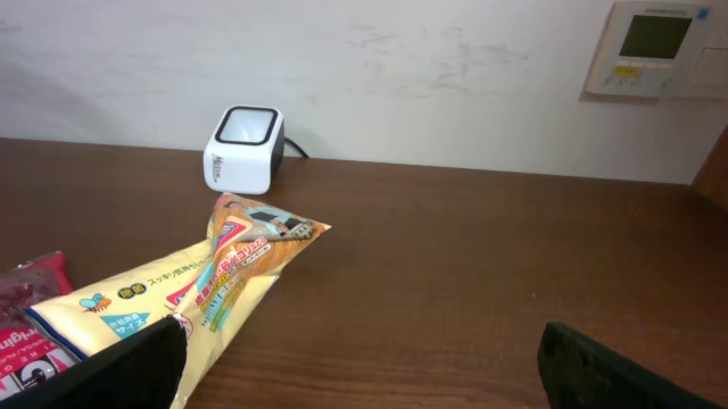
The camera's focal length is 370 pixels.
> Is the yellow packet located at (206, 284) leftwards compared to the claw? (yes/no)
Yes
> Compute the distance along the gripper's forward axis from the finger tips to the yellow packet located at (206, 284). [mm]
160 millimeters
